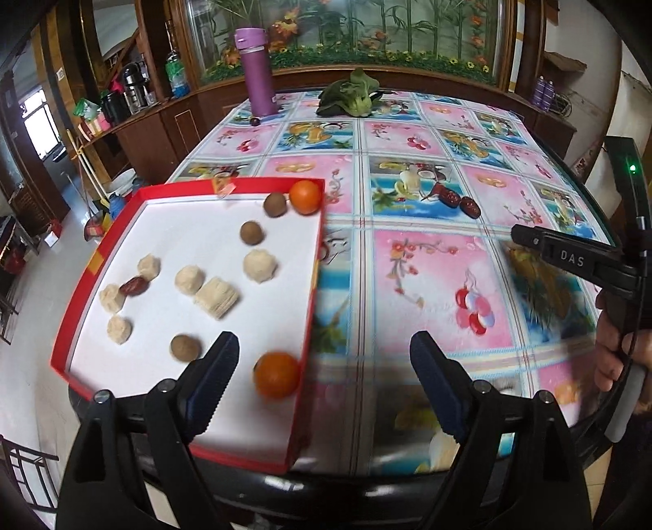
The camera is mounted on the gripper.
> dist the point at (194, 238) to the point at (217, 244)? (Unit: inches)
approx 1.3 in
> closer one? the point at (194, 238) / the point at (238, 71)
It looks like the point at (194, 238) is nearer.
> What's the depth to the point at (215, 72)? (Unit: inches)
Around 39.3 in.
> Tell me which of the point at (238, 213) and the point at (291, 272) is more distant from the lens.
The point at (238, 213) is further away.
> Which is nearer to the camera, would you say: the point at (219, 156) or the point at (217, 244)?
It looks like the point at (217, 244) is nearer.
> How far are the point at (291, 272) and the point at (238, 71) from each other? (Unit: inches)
Straight line: 55.2 in.
